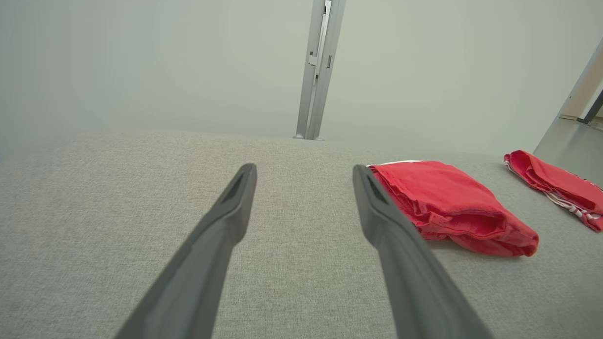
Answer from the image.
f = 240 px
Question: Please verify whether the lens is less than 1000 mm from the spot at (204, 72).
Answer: Yes

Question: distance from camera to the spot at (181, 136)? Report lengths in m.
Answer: 0.425 m

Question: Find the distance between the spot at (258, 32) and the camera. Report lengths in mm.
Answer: 637 mm

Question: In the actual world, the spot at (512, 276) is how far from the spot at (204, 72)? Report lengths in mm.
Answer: 770 mm

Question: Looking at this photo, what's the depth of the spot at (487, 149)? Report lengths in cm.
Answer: 94.6 cm

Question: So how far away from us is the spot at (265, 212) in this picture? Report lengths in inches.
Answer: 11.1 in

